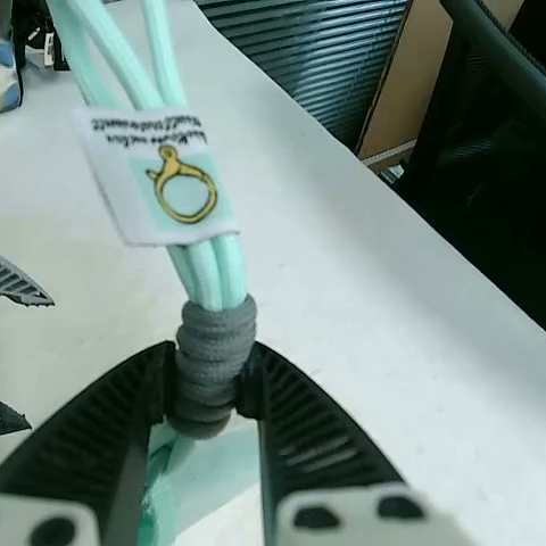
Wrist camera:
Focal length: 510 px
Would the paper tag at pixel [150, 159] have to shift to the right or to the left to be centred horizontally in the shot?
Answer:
Right
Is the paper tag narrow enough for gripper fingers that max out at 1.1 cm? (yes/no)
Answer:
No
